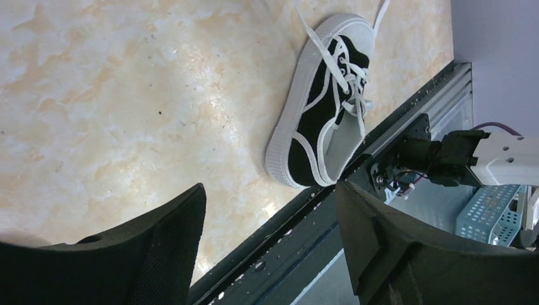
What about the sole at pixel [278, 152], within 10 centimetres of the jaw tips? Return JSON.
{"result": false}
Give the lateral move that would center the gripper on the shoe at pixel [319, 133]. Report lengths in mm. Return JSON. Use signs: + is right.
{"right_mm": 51}
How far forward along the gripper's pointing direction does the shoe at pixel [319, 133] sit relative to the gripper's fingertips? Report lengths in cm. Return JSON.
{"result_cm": 13.5}
